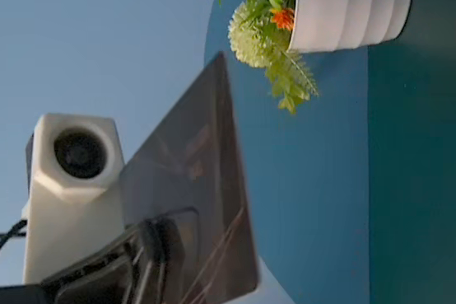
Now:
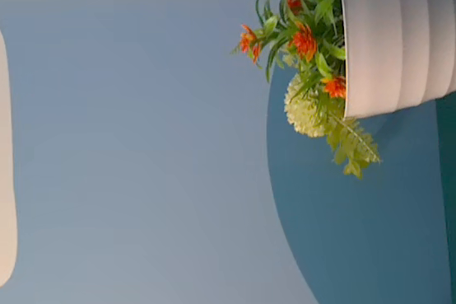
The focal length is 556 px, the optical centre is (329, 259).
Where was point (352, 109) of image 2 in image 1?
[297, 43]
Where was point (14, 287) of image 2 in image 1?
out of view
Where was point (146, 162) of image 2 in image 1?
[77, 72]
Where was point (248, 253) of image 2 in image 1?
hidden
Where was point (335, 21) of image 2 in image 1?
out of view
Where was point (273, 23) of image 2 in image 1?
out of view
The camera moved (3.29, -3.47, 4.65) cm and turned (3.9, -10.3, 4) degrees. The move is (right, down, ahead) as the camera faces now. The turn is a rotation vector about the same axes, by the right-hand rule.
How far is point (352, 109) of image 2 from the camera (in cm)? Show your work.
In image 1: (297, 43)
Lens distortion: small, but non-square pixels can throw off triangulation
Depth ~ 50.5 cm
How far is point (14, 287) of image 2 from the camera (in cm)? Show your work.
In image 1: out of view, so can't triangulate
Depth ~ 66.7 cm
